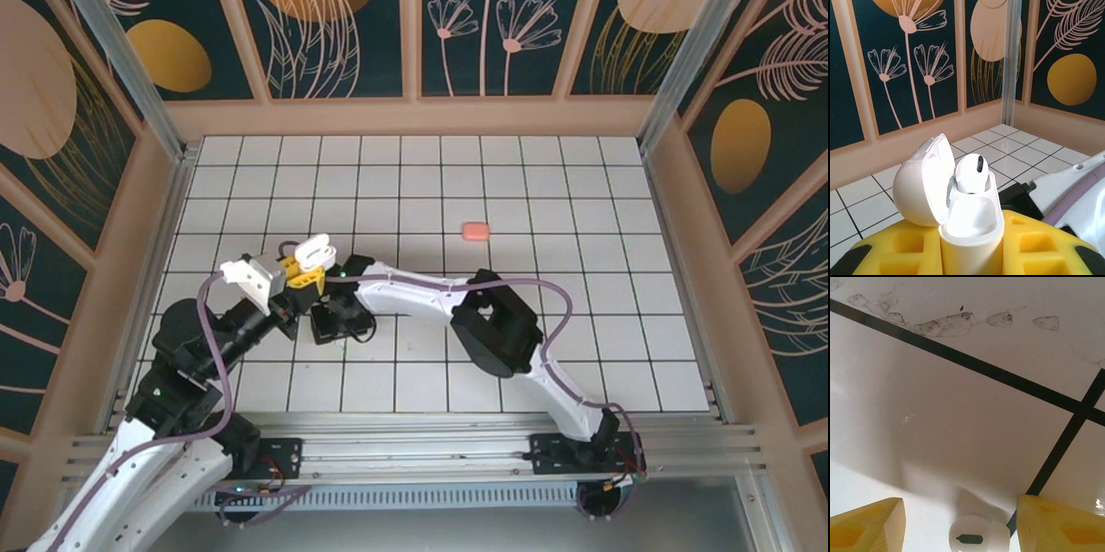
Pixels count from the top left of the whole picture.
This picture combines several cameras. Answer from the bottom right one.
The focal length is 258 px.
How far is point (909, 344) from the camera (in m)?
0.083
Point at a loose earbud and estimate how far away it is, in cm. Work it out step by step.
Location: (978, 538)
Opposite edges: (949, 541), (1008, 541)
Apparent size = 1008 - 949 = 59 px
Real size: about 2.1 cm
Depth = focal length * real size / apparent size = 258 * 2.1 / 59 = 9.2 cm
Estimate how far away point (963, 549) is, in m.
0.088
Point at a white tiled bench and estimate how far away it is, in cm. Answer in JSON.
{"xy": [942, 405], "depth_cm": 8.7}
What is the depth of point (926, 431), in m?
0.092
